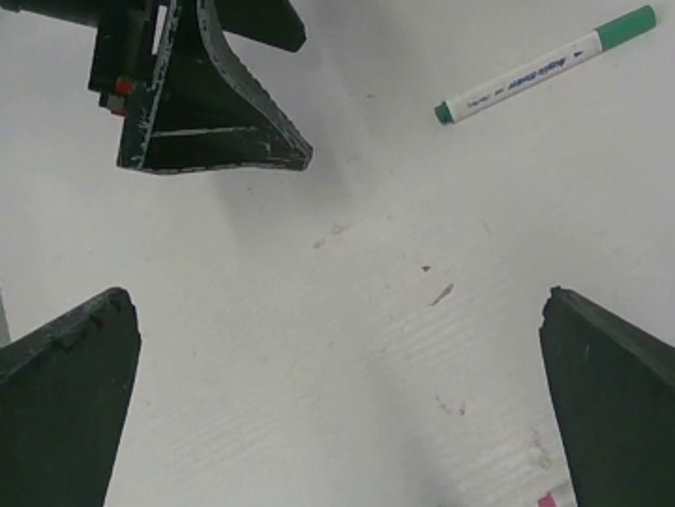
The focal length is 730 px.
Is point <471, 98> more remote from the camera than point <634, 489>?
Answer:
yes
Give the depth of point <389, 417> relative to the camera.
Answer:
Point <389, 417> sits about 347 millimetres away.
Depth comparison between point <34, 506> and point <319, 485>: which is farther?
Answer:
It's point <319, 485>.
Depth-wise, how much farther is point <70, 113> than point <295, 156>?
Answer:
150 millimetres, approximately.
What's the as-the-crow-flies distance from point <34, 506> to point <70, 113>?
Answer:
424 millimetres
